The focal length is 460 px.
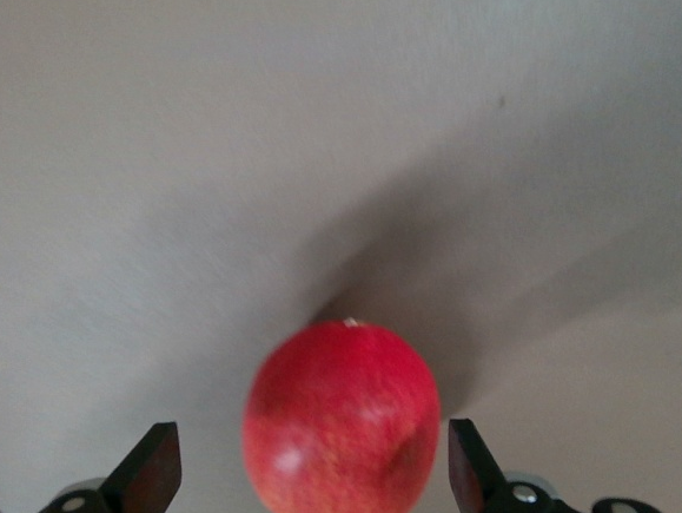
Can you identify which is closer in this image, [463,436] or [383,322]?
[463,436]

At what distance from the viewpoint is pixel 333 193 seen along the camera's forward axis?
0.182m

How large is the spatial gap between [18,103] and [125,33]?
0.056 m

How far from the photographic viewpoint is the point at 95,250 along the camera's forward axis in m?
0.200

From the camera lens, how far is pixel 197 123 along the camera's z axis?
0.590ft

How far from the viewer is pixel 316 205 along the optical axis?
184mm

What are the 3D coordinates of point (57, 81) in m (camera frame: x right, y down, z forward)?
(-0.113, -0.069, 0.181)

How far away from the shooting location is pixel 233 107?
177mm

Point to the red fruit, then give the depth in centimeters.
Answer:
(342, 445), 13.7 centimeters

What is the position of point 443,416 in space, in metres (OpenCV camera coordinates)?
(0.046, 0.073, 0.205)

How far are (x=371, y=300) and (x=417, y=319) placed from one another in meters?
0.021

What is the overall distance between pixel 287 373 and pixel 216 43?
0.406ft

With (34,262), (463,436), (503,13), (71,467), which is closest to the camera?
(463,436)

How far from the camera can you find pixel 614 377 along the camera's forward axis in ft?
0.627

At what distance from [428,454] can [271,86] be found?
144 mm

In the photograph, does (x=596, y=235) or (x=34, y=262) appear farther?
(x=34, y=262)

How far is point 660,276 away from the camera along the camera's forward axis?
0.581 feet

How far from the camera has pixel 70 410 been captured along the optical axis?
0.744 feet
